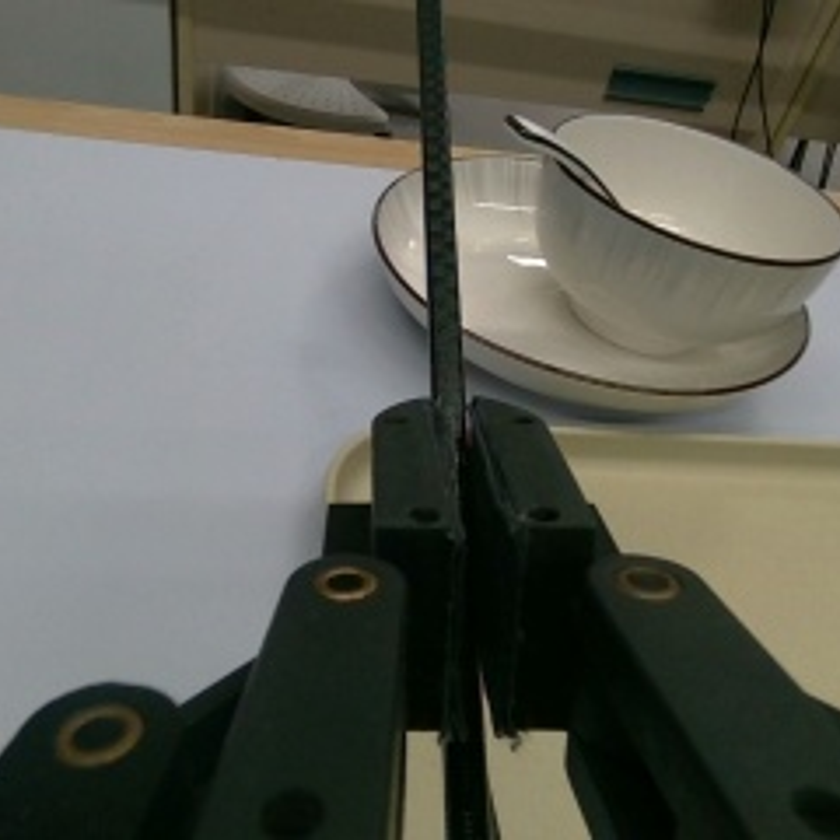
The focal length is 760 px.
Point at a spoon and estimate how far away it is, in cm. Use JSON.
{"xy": [530, 131], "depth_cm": 24.1}
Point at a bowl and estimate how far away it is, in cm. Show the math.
Pixel: (691, 264)
Edges: (536, 197), (815, 290)
Size in the image = sqrt((815 - 536)^2 + (290 - 197)^2) = 294 px
Actual size: about 10.1 cm
Depth = focal length * actual size / size in the image = 760 * 10.1 / 294 = 26.1 cm
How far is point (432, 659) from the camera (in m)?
0.08
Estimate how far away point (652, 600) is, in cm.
6.9
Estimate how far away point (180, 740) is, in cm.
5.5
